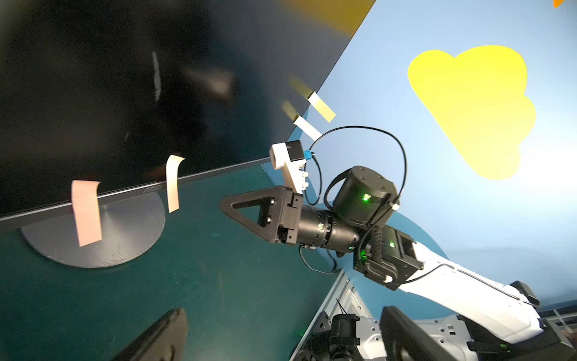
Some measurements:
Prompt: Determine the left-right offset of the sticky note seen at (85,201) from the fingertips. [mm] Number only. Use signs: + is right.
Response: -191

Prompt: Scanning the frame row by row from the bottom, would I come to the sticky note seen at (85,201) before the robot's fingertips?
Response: no

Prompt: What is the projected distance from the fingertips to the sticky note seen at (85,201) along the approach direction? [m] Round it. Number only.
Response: 0.11

